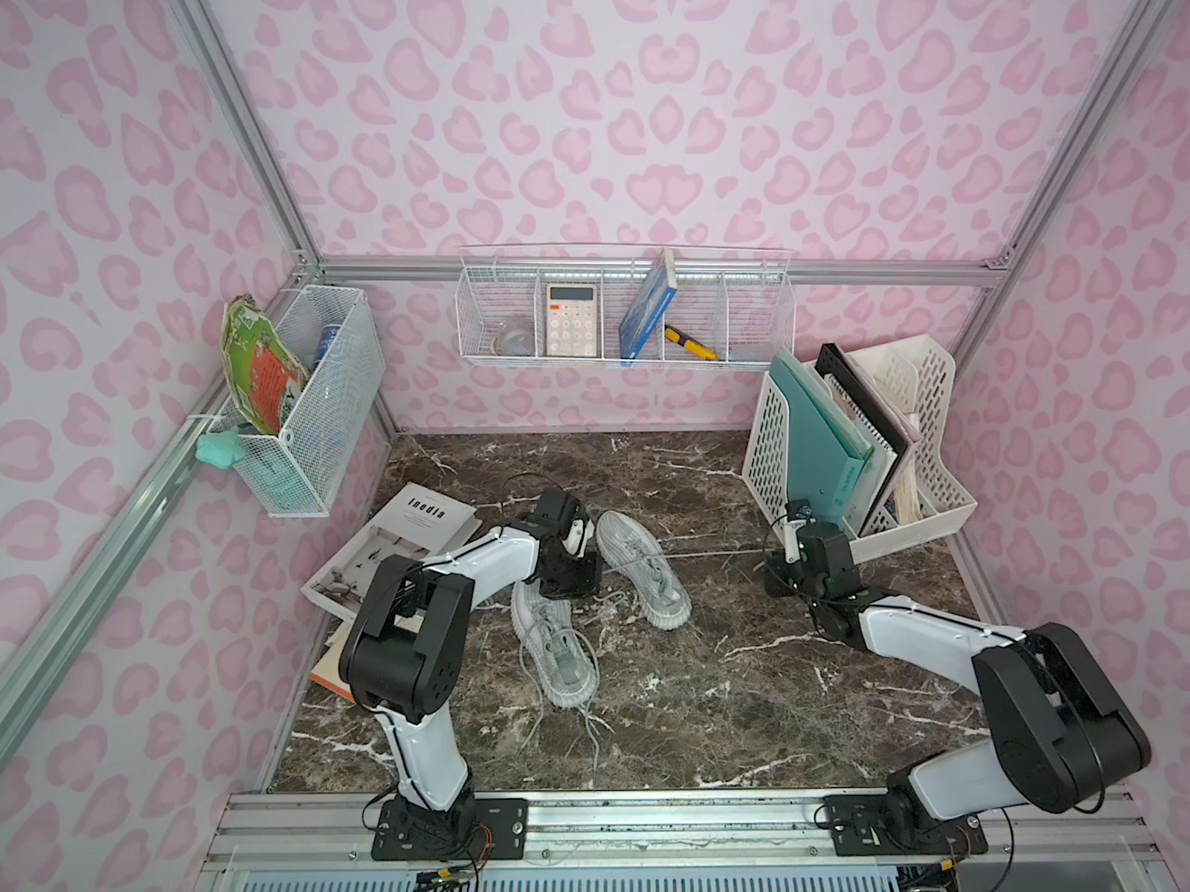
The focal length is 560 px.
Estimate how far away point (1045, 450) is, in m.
0.93
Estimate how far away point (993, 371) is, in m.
1.05
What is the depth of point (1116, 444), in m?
0.80
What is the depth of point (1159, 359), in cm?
72.9
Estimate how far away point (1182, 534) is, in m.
0.70
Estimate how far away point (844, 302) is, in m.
1.04
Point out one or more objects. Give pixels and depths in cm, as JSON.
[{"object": "blue book in shelf", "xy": [650, 304], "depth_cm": 90.3}, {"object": "white wire side basket", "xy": [301, 471], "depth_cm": 74.5}, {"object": "clear glass bowl", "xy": [512, 343], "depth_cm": 95.8}, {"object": "white pink calculator", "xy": [571, 310], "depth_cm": 96.4}, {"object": "green red snack bag", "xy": [263, 374], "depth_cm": 76.6}, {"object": "black clipboard folder", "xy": [832, 361], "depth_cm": 91.0}]
